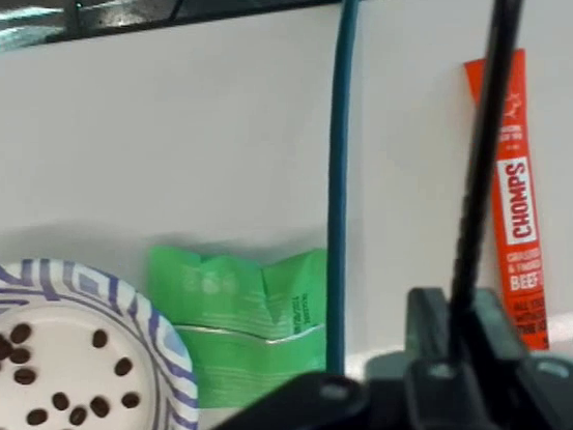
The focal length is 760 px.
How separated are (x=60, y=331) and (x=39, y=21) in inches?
37.02

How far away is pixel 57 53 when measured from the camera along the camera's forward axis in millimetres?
393

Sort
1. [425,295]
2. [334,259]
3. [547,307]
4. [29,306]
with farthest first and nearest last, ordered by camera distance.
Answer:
[547,307]
[29,306]
[334,259]
[425,295]

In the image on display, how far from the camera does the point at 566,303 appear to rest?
1.380 feet

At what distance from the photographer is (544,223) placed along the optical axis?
0.418 m

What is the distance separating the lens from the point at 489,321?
0.151 m

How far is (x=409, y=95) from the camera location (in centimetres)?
40.9

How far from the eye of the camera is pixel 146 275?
399mm

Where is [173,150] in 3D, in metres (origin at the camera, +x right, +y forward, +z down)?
(-0.058, 0.399, -0.033)

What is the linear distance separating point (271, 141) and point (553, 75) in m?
0.158

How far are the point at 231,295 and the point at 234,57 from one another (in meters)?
0.123

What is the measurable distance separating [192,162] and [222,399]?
0.125 metres

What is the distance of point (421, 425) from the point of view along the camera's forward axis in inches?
4.12

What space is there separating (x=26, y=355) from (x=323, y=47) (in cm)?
22.3

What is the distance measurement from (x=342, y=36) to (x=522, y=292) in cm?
16.5

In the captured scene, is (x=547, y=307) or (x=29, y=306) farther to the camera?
(x=547, y=307)

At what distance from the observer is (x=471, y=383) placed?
0.126 metres

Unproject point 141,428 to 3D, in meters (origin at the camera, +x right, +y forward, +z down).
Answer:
(-0.077, 0.399, 0.114)

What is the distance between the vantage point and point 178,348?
1.212ft

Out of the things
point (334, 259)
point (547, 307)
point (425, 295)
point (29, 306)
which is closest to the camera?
point (425, 295)

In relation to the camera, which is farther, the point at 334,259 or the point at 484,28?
the point at 484,28

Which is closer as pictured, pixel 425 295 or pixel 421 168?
pixel 425 295

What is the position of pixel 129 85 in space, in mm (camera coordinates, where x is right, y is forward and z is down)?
(-80, 396, -66)
